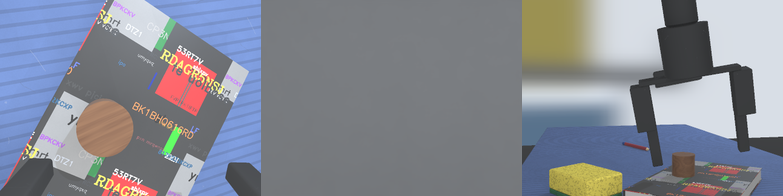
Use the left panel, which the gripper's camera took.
Q: Determine whether the cylinder at pixel 104,128 or point 60,64 is closer to the camera.
A: The cylinder at pixel 104,128, I think.
Q: I need to know if the book at pixel 157,96 is closer than 0.3m to the camera.
A: Yes
Q: What's the distance from my viewpoint to point 89,65? Roughly is fine.
A: 0.12m from the camera.
Q: What is the distance between the book at pixel 157,96 and the cylinder at pixel 104,128, measured point to point? Roughly is fine.
A: Close to 0.05m.
Q: What is the true 3D distance from point 156,53 to point 89,65? Roughly is fine.
A: Somewhere around 0.05m.
Q: Say the depth of point 156,53. Roughly is fine.
A: The depth is 0.13m.
